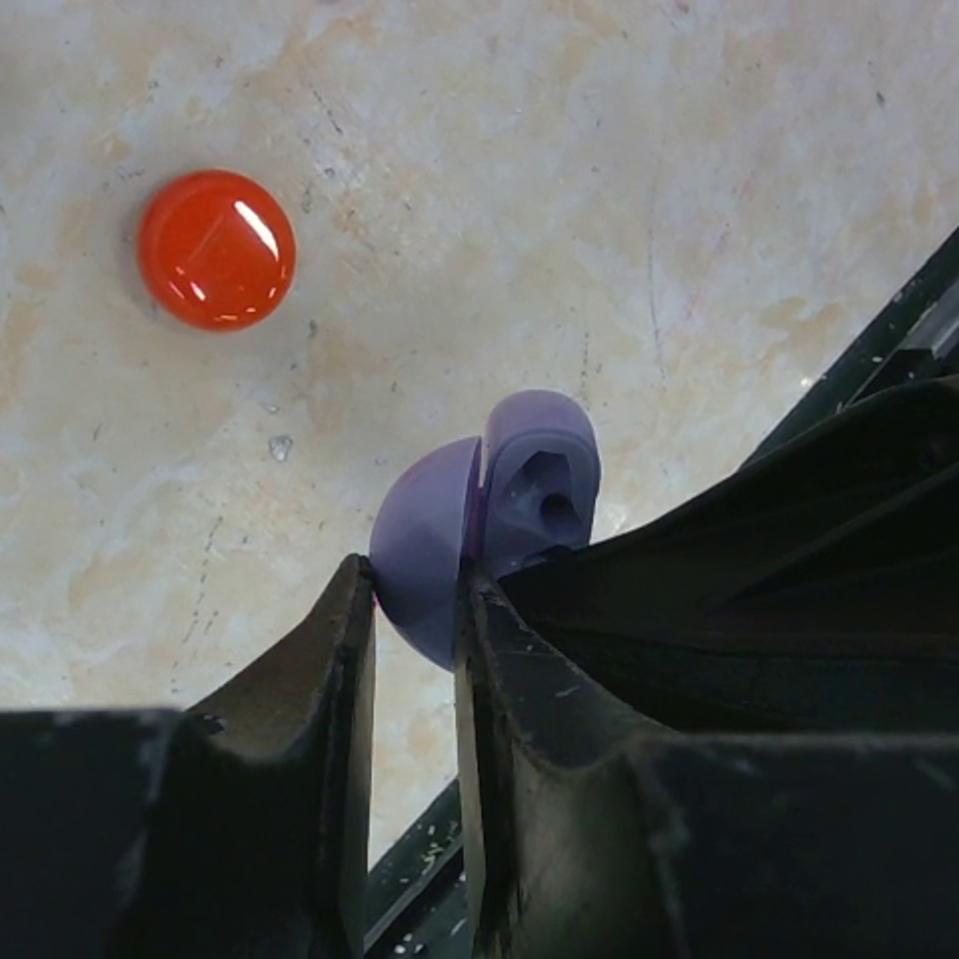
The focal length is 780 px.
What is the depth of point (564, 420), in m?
0.14
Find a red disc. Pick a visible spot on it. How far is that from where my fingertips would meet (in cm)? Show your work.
Where the fingertips would meet: at (418, 581), depth ≈ 14.9 cm
Red disc: at (214, 238), depth ≈ 23.8 cm
Forward = object depth − fingertip depth = 23.8 − 14.9 = 8.9 cm
Right of the fingertips ≈ -6.2 cm
Down from the fingertips ≈ -9.3 cm
Total distance = √(forward² + right² + down²) = √(8.9² + (-6.2)² + (-9.3)²) = 14.3 cm
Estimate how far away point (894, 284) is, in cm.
38.3
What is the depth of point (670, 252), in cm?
32.7
